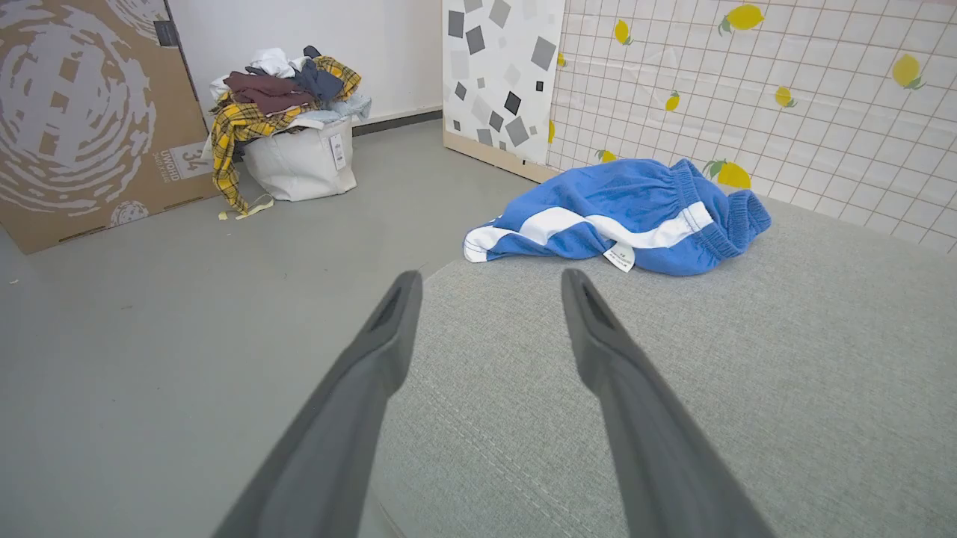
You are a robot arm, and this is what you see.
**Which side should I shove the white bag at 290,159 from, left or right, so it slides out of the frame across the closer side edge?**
Right.

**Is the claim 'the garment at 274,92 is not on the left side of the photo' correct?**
No.

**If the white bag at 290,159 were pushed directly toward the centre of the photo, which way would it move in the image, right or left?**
Right.

